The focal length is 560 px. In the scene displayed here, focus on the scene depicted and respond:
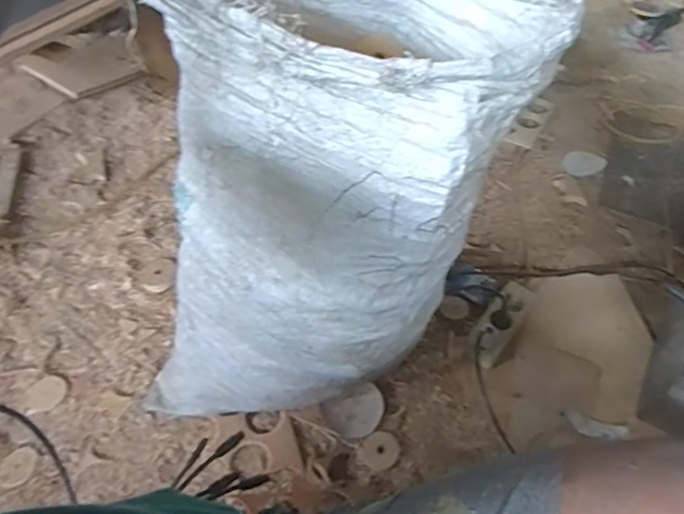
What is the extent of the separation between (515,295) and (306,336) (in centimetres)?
46.9

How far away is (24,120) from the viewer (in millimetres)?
1400

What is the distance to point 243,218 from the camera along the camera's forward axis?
607 mm

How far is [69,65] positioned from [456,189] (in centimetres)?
144.1

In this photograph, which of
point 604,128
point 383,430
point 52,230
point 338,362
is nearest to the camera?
point 338,362

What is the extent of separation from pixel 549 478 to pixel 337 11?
563 millimetres

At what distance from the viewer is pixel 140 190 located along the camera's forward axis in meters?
1.260

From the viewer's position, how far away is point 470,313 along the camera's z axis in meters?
0.991

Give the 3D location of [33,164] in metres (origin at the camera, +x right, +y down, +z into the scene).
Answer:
(-0.678, -0.211, 1.290)

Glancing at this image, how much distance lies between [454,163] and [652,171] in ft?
3.471

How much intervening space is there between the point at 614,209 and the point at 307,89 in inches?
38.42

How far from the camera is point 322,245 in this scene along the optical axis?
1.782 ft

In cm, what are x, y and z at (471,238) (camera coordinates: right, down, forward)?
(27.3, -4.1, 114.1)

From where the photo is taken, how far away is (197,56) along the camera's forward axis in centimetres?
49.9

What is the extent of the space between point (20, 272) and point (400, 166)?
0.935 meters

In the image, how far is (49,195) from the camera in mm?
1252

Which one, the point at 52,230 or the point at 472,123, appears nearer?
the point at 472,123

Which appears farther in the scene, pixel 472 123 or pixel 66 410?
pixel 66 410

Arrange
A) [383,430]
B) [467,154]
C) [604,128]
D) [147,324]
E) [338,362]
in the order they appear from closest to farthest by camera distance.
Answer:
[467,154] < [338,362] < [383,430] < [147,324] < [604,128]

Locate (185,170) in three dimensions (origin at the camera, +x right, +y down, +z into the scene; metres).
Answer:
(-0.178, -0.103, 0.660)

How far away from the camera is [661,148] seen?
130.9 centimetres

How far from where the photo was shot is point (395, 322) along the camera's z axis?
62.7cm

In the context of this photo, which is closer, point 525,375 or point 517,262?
point 525,375
